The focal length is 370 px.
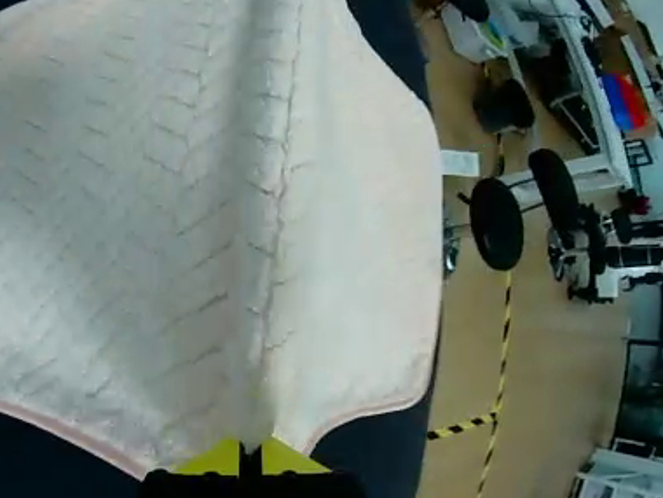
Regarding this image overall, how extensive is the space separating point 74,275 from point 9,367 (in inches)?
2.81

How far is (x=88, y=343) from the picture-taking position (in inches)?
6.49

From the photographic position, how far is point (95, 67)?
183mm

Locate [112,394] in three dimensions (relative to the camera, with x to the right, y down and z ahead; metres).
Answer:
(-0.120, 0.078, 0.166)

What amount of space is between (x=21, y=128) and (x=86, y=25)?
3.49 inches

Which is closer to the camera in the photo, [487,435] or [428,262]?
[428,262]

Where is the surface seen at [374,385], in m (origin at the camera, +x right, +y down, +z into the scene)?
(0.041, 0.118, 0.311)

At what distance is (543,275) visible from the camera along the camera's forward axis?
1.917m

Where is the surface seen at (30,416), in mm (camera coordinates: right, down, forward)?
(-173, 93, 144)

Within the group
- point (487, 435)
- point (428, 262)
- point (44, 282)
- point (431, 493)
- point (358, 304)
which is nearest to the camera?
point (44, 282)

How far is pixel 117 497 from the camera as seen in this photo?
0.198 metres

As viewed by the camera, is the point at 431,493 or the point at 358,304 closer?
the point at 358,304

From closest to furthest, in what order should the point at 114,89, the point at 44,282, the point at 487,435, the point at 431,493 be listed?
the point at 44,282
the point at 114,89
the point at 431,493
the point at 487,435

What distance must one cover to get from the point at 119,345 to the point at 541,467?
8.863ft

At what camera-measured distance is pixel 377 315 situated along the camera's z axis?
0.306 meters

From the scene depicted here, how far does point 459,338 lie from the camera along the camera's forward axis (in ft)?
4.724

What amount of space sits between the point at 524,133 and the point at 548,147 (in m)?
0.407

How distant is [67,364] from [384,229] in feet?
0.841

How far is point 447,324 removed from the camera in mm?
1405

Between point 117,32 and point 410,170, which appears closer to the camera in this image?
point 117,32

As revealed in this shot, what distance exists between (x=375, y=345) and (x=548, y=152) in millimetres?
1054

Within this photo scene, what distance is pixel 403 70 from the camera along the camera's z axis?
0.400m

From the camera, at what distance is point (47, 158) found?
16.6cm
